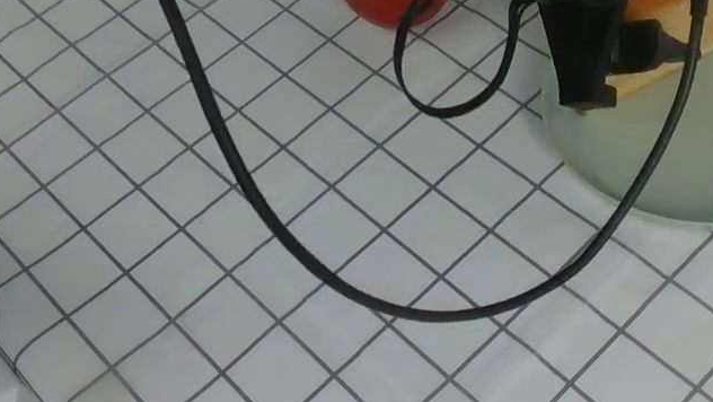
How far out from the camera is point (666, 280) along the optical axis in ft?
1.80

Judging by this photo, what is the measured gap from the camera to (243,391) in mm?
568

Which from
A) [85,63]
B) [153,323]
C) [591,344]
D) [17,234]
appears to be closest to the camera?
[591,344]

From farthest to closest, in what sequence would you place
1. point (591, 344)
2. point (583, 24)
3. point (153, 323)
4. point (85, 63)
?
point (85, 63) > point (153, 323) > point (591, 344) > point (583, 24)

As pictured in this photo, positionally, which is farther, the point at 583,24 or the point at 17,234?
the point at 17,234

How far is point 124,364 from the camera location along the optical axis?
0.60 meters

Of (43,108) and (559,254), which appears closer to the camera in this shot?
(559,254)

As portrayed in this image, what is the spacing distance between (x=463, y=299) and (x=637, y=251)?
0.333 feet

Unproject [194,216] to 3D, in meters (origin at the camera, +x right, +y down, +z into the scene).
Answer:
(-0.100, 0.009, 0.647)

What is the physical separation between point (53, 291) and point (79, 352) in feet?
0.17

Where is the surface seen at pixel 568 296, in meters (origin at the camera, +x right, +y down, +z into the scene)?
(0.116, 0.053, 0.556)

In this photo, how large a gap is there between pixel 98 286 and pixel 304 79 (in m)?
0.19

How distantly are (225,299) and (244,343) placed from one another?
3.4cm

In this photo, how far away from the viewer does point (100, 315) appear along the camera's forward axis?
24.40 inches

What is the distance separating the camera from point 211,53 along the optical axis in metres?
0.73

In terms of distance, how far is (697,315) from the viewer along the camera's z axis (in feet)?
1.75

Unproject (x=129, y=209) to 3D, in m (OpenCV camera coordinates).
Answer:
(-0.143, 0.005, 0.663)

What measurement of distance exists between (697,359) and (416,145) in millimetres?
220

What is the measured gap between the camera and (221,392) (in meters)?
0.57

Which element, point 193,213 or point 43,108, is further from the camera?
point 43,108

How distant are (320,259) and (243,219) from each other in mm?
61

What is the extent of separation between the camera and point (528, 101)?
2.116 feet

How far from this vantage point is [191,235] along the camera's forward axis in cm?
63.9
